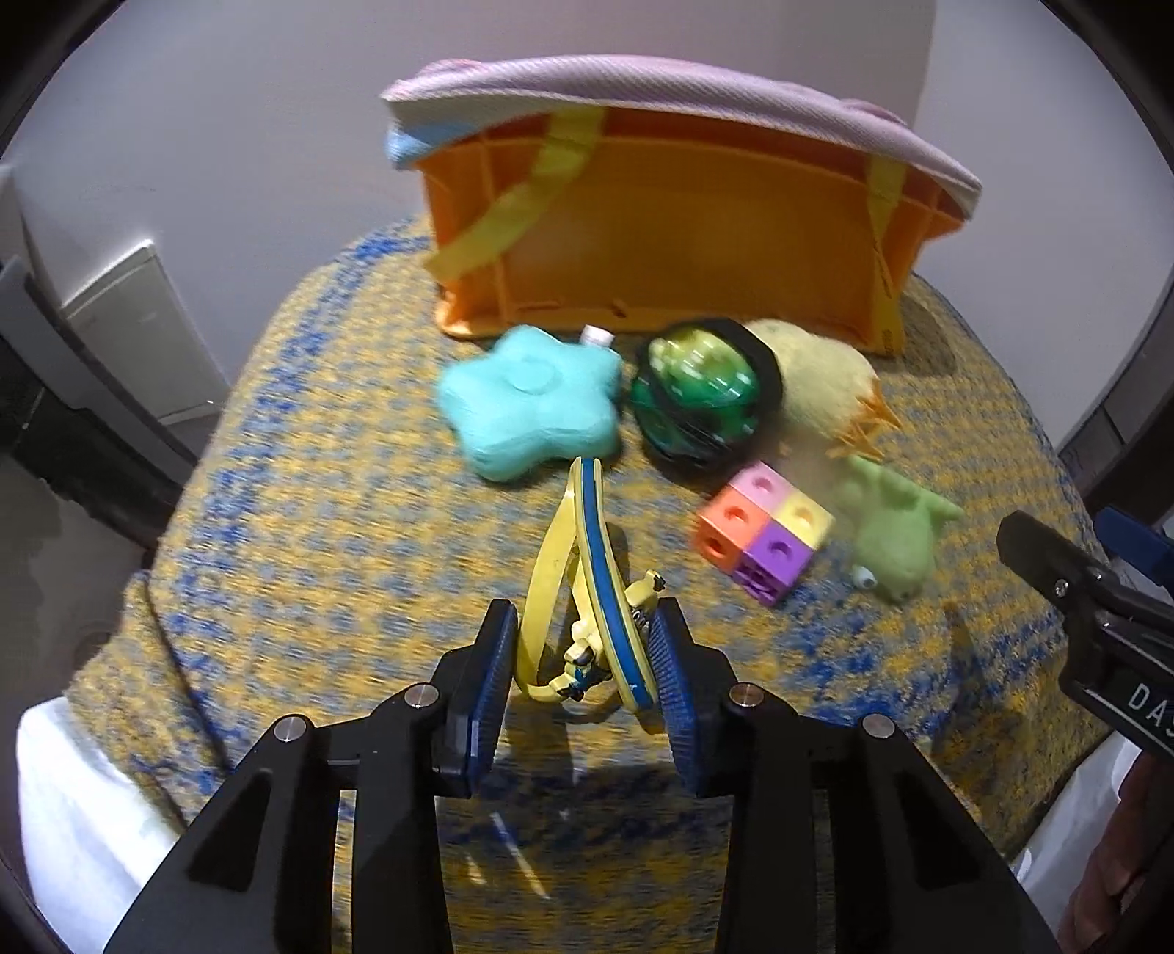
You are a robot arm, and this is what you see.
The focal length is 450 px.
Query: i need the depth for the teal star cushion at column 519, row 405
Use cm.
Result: 17.2
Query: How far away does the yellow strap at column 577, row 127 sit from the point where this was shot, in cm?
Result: 12.9
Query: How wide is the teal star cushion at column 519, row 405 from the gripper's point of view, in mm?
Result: 75
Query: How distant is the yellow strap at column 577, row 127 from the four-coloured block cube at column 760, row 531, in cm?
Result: 16.7
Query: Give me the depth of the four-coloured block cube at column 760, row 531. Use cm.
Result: 14.9
